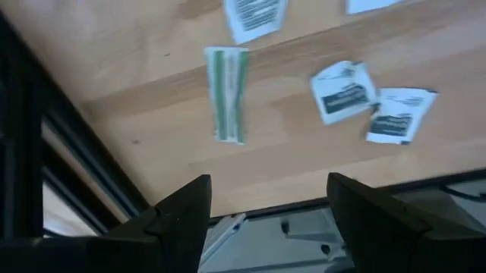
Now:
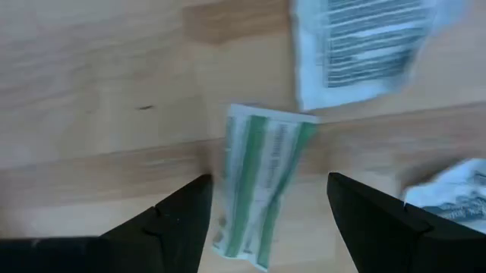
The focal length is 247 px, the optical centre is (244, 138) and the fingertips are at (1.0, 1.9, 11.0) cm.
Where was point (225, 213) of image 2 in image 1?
[215, 110]
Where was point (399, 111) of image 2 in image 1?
[289, 39]
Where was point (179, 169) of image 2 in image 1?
[189, 85]
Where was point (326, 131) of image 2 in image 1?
[254, 55]
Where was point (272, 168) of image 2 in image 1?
[232, 78]
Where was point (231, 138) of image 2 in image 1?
[208, 65]
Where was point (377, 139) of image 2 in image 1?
[283, 56]
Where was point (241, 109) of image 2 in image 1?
[210, 48]
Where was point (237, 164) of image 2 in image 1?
[214, 79]
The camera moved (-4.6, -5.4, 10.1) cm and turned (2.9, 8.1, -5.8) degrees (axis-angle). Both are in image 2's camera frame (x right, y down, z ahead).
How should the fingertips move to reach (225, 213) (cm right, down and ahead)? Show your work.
Same point in image 1: (215, 110)
Lens distortion: small
With the camera's turn undone = (215, 110) rotated by (-2.9, -8.1, 5.8) degrees = (181, 117)
Disparity in y = 117 − 213 = -96 px
Pixels from centre = 117 − 138 = -21 px
Depth = (focal length × move down − pixels from centre × move ahead) ÷ disparity = (247 × (-5.4) − (-21) × 10.1) ÷ (-96) = (-1333.8 − (-212.1)) ÷ (-96) = -1121.7 ÷ (-96) = 11.7 cm
Right of the camera = (x − centre x) × depth ÷ focal length = (225 − 244) × 11.7 ÷ 247 = -0.9 cm
Down from the camera = (y − centre y) × depth ÷ focal length = (213 − 138) × 11.7 ÷ 247 = 3.6 cm
From the fingertips = (right, down, depth) − fingertips = (-0.9, 3.6, 11.7) − (1.0, 1.9, 11.0) = (-1.9, 1.7, 0.7) cm
Would closing now pinch that exact spot? maybe
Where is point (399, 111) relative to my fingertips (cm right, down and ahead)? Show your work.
Same point in image 1: (289, 39)
Lens distortion: small
With the camera's turn undone = (289, 39) rotated by (-2.9, -8.1, 5.8) degrees = (262, 58)
Disparity in x = 262 − 399 = -137 px
Pixels from centre = 262 − 244 = 18 px
Depth = (focal length × move right − pixels from centre × move ahead) ÷ disparity = (247 × (-4.6) − 18 × 10.1) ÷ (-137) = (-1136.2 − 181.8) ÷ (-137) = -1318 ÷ (-137) = 9.6 cm
Right of the camera = (x − centre x) × depth ÷ focal length = (399 − 244) × 9.6 ÷ 247 = 6.0 cm
Down from the camera = (y − centre y) × depth ÷ focal length = (111 − 138) × 9.6 ÷ 247 = -1.0 cm
From the fingertips = (right, down, depth) − fingertips = (6.0, -1.0, 9.6) − (1.0, 1.9, 11.0) = (5.0, -2.9, -1.4) cm
Would closing now pinch that exact spot? no
